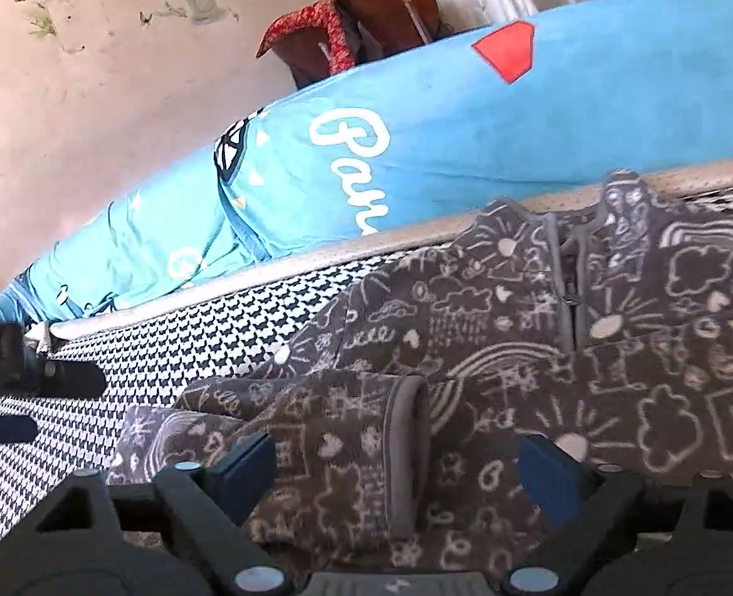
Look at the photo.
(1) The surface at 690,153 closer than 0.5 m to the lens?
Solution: Yes
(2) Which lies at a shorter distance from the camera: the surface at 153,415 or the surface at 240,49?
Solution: The surface at 153,415
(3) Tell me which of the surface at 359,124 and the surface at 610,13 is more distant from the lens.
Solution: The surface at 359,124
